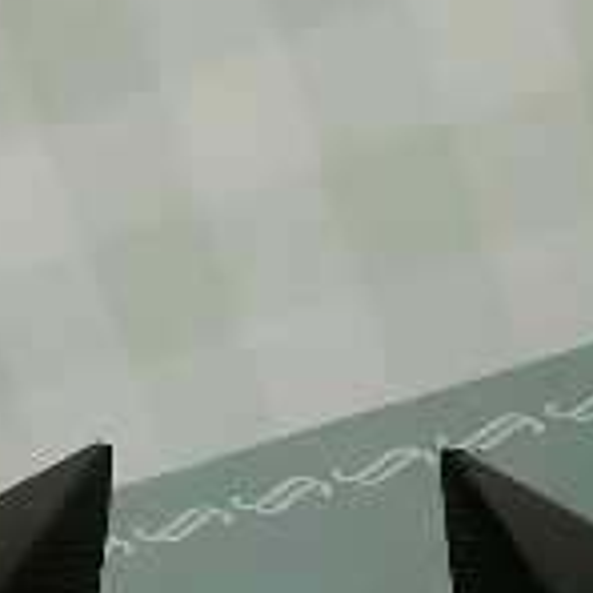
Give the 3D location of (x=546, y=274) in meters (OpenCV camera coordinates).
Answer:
(0.074, -0.007, 0.287)

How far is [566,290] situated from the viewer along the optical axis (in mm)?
287

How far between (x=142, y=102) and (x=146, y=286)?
5.6cm

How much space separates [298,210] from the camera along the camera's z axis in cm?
29.1

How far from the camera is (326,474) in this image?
0.304 metres

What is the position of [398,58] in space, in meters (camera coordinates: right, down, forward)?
(0.029, -0.069, 0.280)

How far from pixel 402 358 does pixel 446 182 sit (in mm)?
55

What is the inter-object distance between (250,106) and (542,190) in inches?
3.52

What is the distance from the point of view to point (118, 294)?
0.301m

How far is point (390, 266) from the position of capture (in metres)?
0.291

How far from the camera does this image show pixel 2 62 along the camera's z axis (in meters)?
0.292

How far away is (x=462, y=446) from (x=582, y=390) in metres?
0.040

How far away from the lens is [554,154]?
0.922 feet

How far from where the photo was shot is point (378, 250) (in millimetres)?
291

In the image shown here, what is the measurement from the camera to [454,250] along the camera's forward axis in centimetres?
28.9

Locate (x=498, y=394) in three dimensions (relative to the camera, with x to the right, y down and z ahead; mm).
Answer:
(62, 30, 294)

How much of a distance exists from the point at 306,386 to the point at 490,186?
83 millimetres

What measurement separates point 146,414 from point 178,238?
0.058 meters
